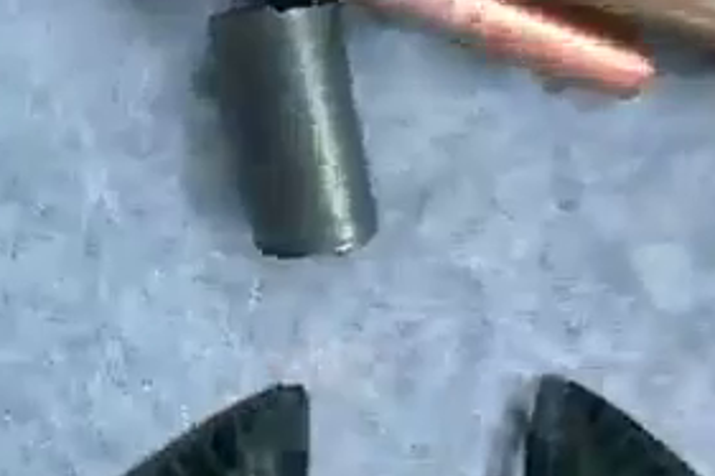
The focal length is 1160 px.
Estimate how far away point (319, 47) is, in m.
0.168
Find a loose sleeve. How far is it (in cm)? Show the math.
Pixel: (293, 123)
Edge pixels: (234, 137), (357, 115)
Size in pixels = sqrt((357 - 234)^2 + (137 - 115)^2) = 125 px
Actual size ≈ 1.8 cm
Distance from the camera = focal length * actual size / size in pixels = 1160 * 1.8 / 125 = 16.7 cm
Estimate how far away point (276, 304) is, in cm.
18.5
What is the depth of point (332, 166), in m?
0.171
